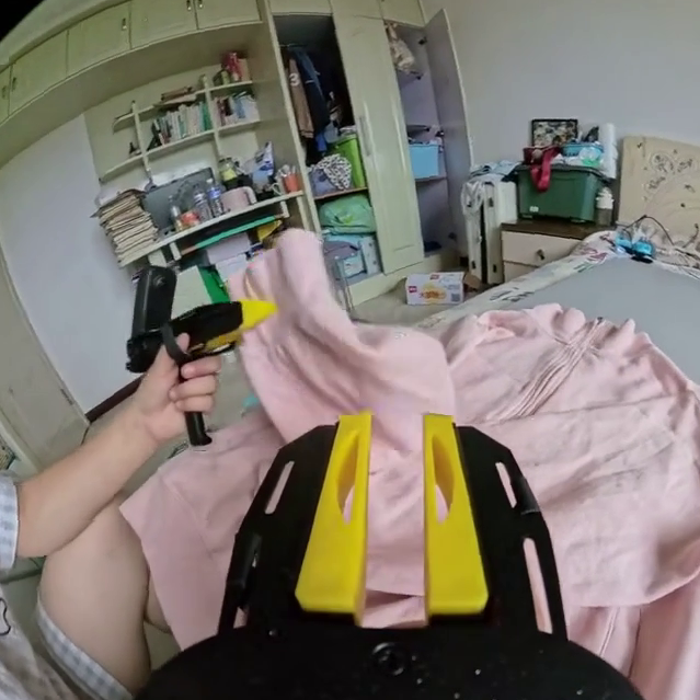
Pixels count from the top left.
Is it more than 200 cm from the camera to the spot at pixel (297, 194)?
yes
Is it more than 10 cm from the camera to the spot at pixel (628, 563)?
yes
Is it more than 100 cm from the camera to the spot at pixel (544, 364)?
no
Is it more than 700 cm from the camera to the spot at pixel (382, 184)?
no
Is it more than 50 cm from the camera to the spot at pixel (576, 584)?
no
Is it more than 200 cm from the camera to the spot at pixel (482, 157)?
yes
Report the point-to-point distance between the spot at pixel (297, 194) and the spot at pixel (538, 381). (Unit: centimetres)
approximately 303.1 cm
